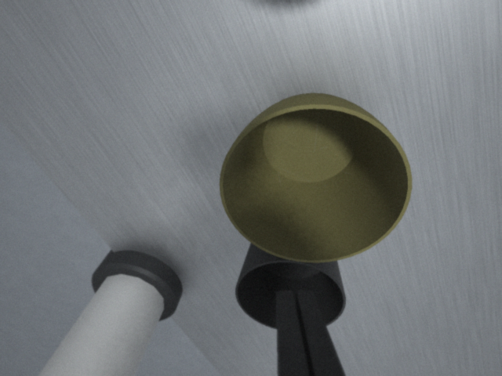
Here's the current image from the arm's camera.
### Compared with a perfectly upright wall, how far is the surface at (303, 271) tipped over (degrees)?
90°.

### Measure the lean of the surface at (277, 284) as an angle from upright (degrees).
5°.

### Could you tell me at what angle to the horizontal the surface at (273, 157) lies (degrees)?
0°.

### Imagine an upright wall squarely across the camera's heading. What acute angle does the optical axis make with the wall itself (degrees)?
34°.

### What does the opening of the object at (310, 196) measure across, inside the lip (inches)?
3 in.

